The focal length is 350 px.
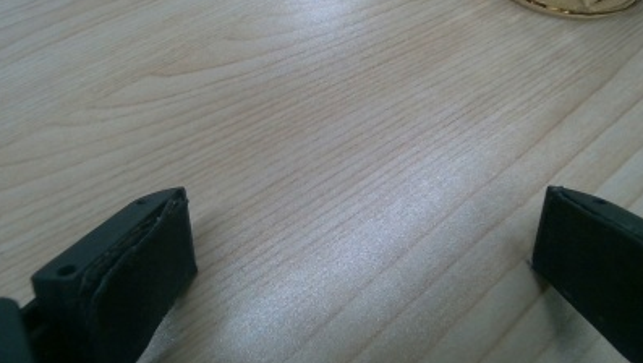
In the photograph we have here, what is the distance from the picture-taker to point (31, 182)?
106 mm

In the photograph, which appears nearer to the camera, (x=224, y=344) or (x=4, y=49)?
(x=224, y=344)

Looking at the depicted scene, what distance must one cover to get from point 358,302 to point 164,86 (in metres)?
0.096

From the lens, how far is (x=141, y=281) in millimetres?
64

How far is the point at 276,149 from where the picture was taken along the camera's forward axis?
11.1 centimetres

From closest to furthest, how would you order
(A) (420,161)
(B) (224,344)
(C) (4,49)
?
(B) (224,344) < (A) (420,161) < (C) (4,49)

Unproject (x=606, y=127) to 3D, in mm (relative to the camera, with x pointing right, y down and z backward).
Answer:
(95, -18, -114)

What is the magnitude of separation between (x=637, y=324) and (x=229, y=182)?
99mm

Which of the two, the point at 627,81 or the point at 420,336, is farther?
the point at 627,81

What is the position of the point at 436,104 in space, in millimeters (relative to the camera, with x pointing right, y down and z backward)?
(39, -26, -118)

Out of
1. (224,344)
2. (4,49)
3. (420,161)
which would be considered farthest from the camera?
(4,49)

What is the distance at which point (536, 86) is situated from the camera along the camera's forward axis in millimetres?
122

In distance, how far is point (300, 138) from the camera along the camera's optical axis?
11.2 centimetres

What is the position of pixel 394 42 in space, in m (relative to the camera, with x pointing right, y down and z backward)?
(0.027, -0.052, -0.130)

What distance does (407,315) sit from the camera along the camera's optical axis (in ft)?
0.294

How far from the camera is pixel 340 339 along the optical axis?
0.287 ft

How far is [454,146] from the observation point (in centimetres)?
11.1

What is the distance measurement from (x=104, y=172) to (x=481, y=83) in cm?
12.8

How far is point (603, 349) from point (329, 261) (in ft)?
0.235

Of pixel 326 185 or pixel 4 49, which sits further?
pixel 4 49

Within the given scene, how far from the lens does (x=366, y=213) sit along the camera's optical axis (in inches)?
4.00

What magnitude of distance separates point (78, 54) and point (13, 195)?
0.186 ft

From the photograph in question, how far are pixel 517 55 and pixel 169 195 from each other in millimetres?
127
